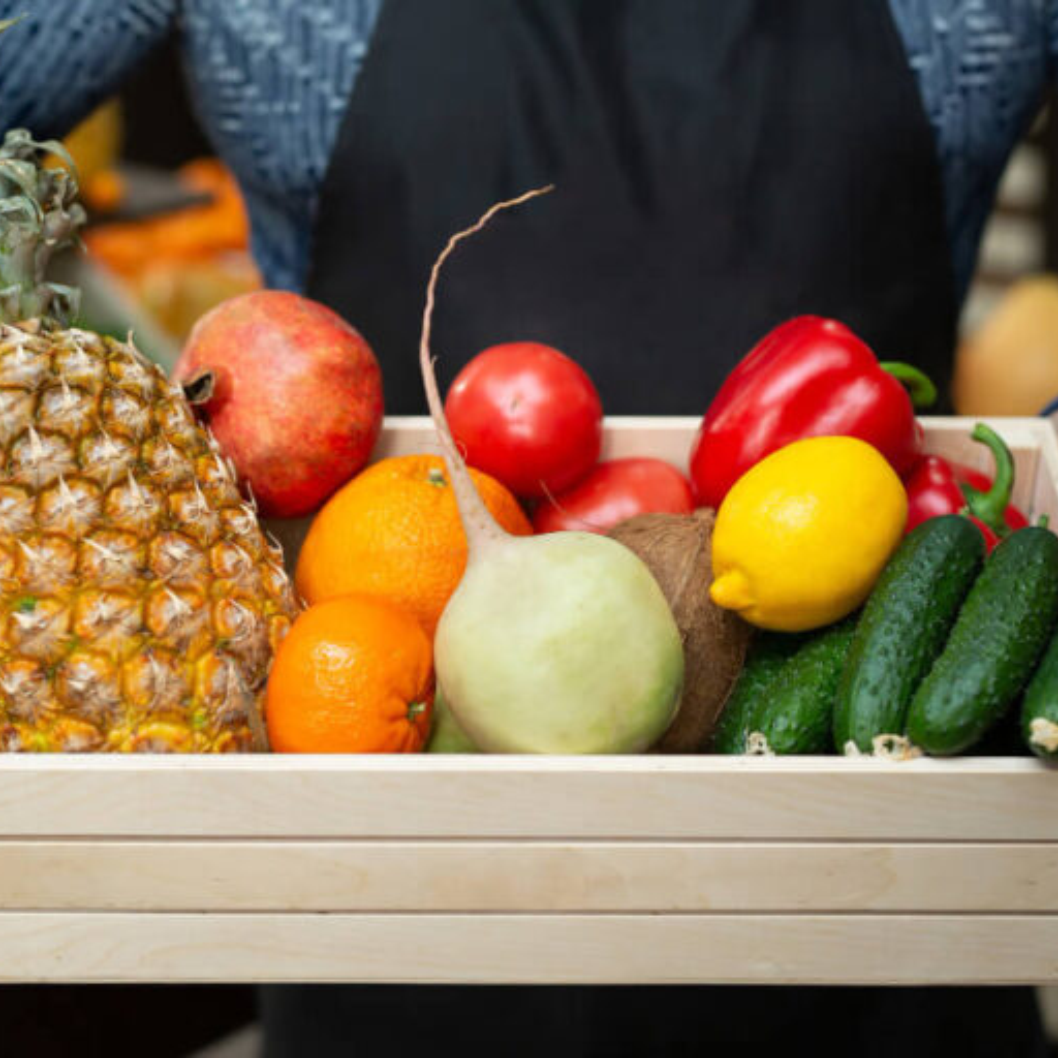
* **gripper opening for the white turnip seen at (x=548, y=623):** 8 centimetres.
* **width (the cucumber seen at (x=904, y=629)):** 3 centimetres.
